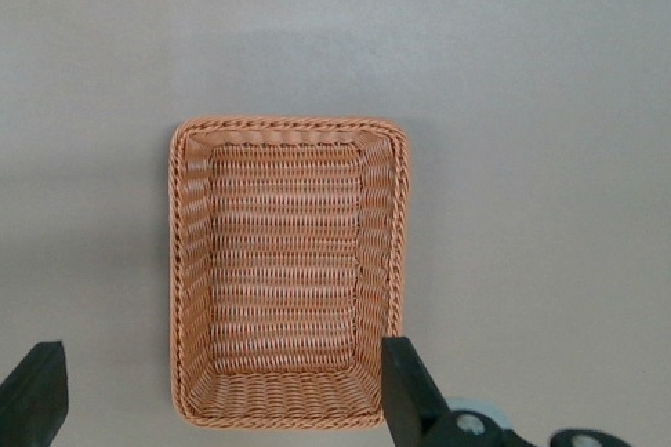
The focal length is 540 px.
Is the basket @ 289,206 more than 97mm wide, edge to edge?
a. Yes b. No

a.

